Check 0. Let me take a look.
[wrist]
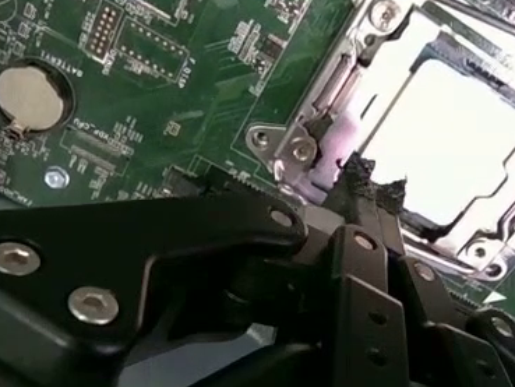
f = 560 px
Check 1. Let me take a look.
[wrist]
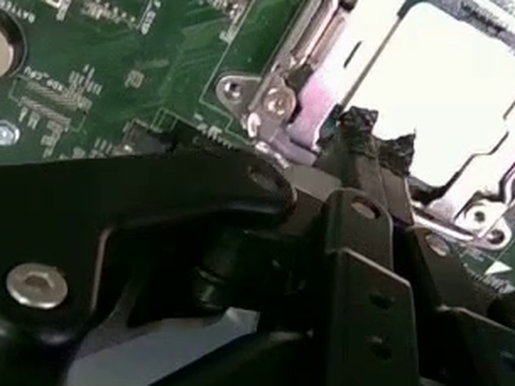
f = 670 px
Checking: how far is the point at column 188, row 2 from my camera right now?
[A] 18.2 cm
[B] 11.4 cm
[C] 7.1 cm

A

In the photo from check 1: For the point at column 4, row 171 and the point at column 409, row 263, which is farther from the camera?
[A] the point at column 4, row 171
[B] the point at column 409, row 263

B

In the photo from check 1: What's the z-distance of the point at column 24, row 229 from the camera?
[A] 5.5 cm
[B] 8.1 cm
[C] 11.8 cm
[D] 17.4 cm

B

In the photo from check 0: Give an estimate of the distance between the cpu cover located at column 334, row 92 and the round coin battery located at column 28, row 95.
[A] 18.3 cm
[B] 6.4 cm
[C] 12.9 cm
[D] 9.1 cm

D

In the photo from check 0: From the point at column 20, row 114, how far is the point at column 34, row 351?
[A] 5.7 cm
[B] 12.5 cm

B

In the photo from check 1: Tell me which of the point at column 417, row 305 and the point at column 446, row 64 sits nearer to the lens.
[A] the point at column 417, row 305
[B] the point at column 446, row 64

A

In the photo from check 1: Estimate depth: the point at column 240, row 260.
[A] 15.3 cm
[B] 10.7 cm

B

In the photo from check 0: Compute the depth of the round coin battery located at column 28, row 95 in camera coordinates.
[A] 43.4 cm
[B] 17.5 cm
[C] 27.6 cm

B

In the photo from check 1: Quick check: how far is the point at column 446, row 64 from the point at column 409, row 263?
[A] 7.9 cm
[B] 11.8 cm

A

